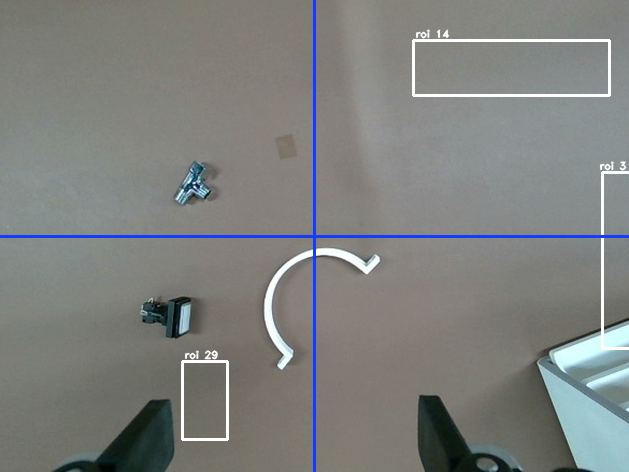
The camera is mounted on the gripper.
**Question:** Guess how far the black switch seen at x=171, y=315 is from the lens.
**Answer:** About 21.4 in.

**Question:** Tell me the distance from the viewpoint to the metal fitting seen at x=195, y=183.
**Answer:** About 21.9 in.

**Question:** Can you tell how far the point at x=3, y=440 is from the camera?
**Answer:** About 23.0 in.

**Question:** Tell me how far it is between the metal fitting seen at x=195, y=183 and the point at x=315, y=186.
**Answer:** About 6.3 in.

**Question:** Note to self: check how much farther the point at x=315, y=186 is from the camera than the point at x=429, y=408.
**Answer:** About 16.8 in.

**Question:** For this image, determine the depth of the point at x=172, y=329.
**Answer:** About 21.4 in.

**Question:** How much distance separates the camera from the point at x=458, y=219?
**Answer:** About 22.1 in.

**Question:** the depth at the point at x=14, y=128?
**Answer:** About 22.4 in.

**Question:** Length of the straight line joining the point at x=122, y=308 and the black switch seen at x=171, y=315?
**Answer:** About 3.4 in.

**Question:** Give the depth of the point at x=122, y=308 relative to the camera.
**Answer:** About 22.7 in.

